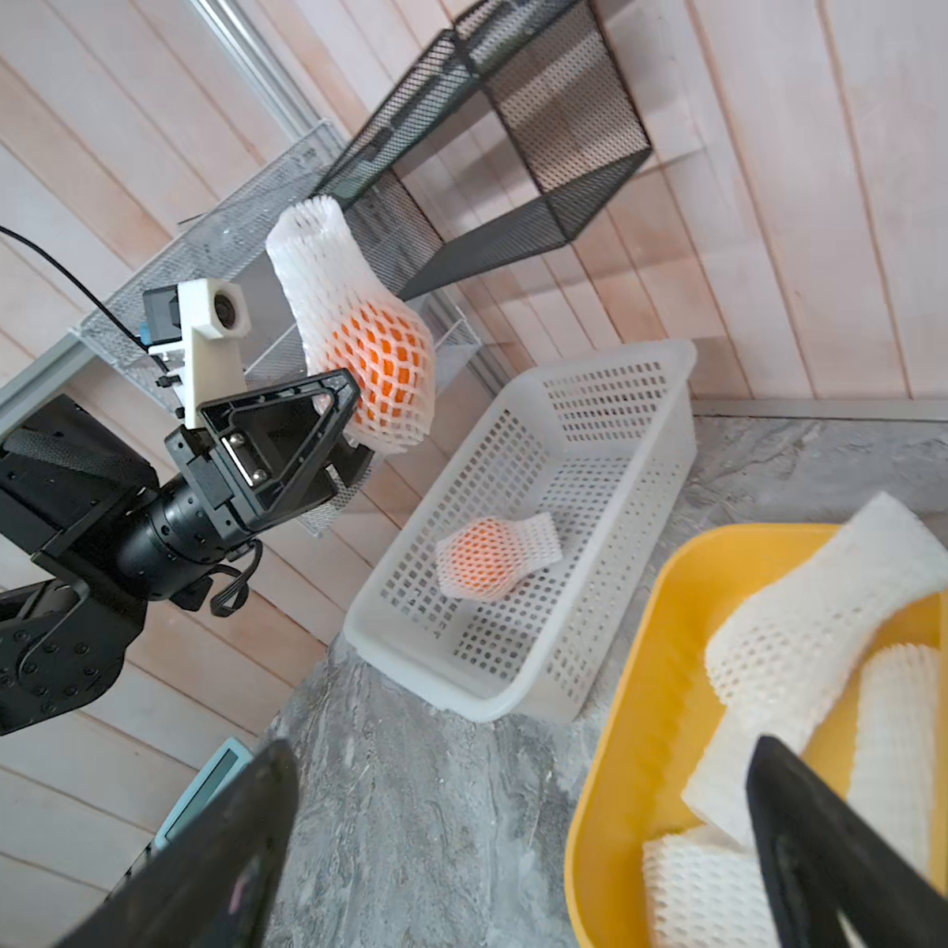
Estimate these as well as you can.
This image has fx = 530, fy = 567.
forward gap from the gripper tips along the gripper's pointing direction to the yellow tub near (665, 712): 18.4 centimeters
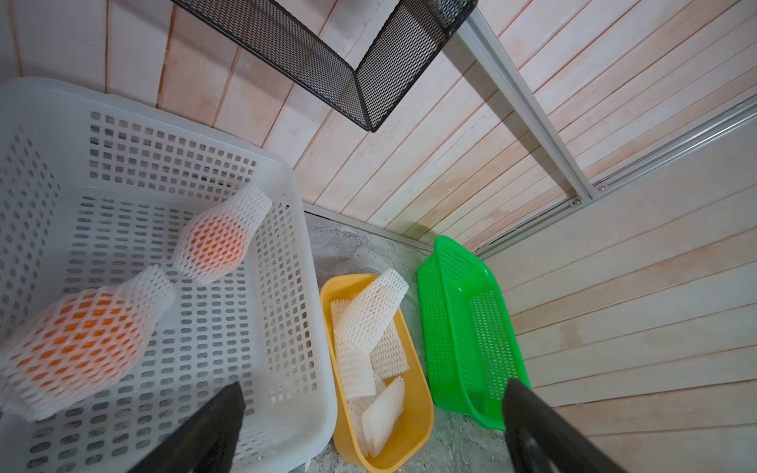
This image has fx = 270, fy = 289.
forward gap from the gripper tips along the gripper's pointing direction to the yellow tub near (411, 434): 16.2 centimeters
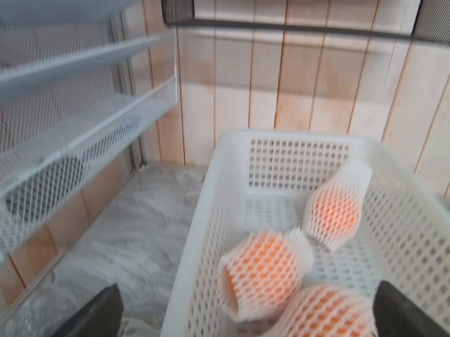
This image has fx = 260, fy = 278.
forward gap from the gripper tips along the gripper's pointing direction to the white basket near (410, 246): 13.8 centimeters
